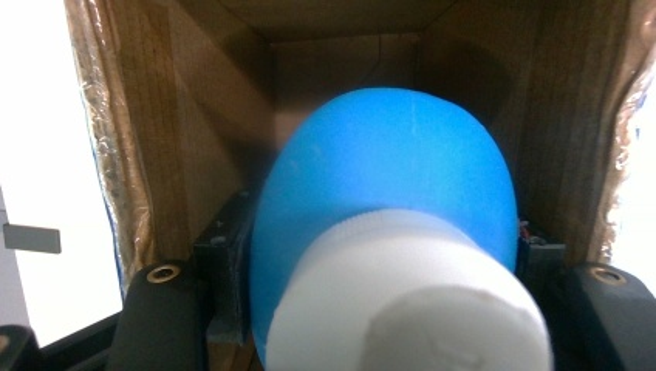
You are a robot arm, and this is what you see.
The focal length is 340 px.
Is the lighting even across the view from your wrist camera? No, the inside is dim and shadowed while the areas at the left and right edges are very bright.
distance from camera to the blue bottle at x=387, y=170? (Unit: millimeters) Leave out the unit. 71
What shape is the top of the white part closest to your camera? Round
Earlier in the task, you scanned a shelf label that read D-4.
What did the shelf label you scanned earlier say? D-4
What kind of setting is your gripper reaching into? It is reaching into an open brown cardboard box.
